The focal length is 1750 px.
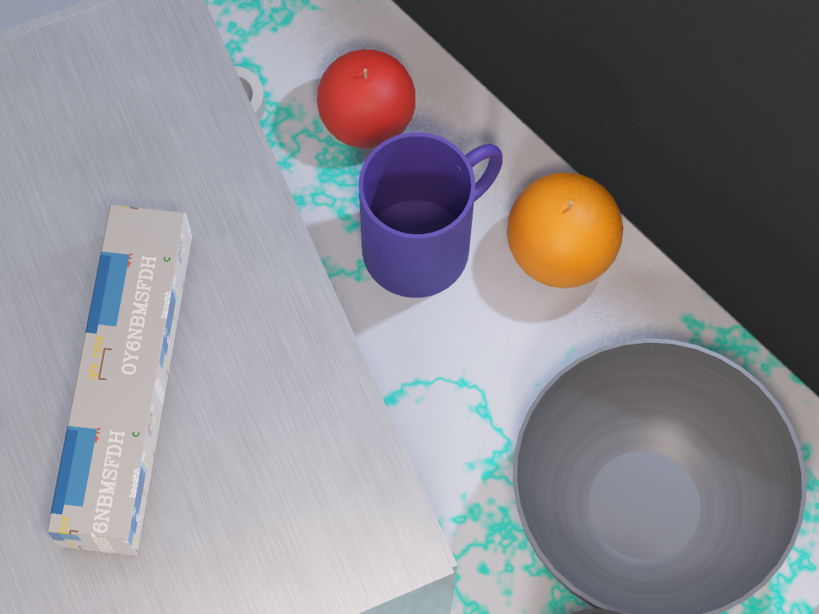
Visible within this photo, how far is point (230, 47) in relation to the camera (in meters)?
1.366

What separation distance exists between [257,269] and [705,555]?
0.393 m

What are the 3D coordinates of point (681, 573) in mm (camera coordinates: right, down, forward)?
(188, 184, 1211)

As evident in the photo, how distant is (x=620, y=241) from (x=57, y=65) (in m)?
0.418

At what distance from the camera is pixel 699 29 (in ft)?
4.261

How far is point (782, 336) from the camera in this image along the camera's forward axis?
61.21 inches

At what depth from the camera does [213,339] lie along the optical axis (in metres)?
1.030

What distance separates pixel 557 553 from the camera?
119.5cm

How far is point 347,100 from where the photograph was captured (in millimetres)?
1279

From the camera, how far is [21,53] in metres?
1.097

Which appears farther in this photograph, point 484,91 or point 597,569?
point 484,91

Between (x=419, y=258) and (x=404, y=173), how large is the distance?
3.14 inches

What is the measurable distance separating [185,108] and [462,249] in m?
0.256

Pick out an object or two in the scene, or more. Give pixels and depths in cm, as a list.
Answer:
- mug (420, 203): 131.5 cm

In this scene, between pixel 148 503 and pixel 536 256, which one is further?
pixel 536 256

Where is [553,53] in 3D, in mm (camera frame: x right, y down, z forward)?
(125, -221, 1524)

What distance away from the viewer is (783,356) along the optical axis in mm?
1583

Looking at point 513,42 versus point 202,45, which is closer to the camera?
point 202,45
